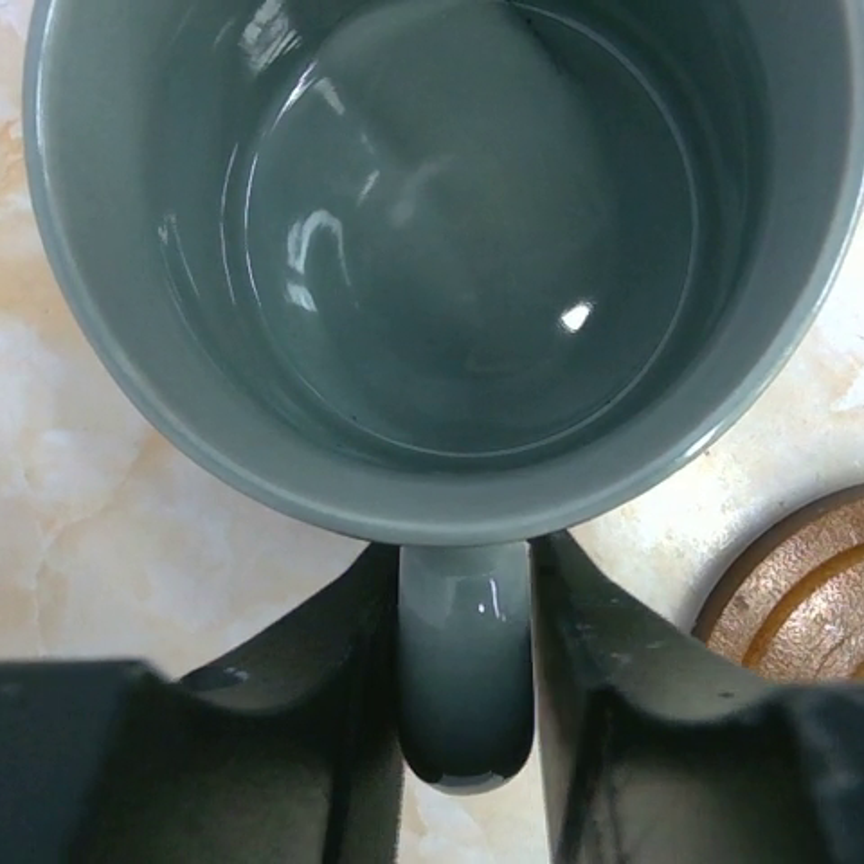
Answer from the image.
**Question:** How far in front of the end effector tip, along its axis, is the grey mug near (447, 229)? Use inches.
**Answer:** 1.8

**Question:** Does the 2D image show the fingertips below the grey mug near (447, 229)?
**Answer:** yes

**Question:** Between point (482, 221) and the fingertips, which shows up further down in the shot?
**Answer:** the fingertips

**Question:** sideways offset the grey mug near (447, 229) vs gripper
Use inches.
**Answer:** left by 0.2

